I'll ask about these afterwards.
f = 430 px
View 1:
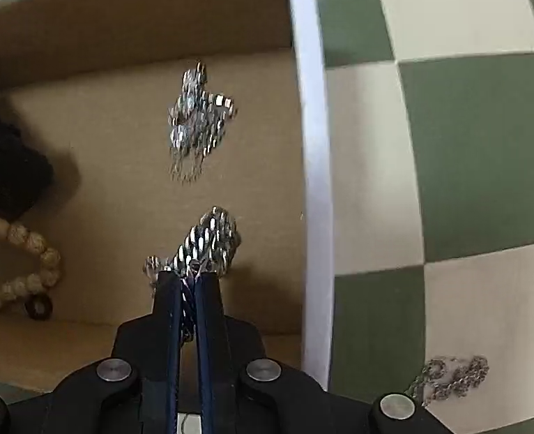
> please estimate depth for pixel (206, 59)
roughly 166 mm
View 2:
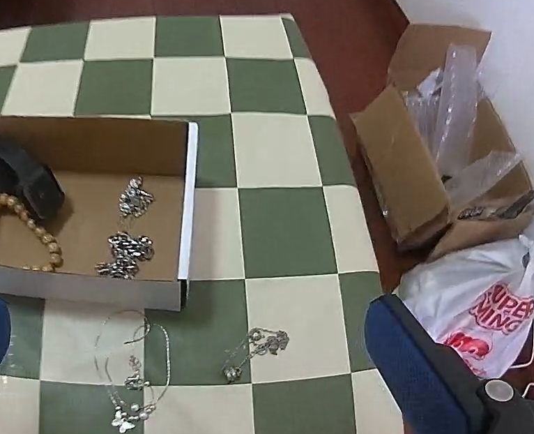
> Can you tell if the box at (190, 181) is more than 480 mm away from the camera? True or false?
false
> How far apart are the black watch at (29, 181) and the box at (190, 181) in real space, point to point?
roughly 122 mm
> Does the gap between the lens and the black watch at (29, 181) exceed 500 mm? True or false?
false
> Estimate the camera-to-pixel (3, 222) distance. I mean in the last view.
roughly 304 mm
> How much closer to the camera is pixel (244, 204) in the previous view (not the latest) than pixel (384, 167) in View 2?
652 mm
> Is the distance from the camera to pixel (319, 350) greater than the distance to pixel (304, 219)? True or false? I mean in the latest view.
false
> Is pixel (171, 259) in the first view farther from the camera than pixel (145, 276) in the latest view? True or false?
false
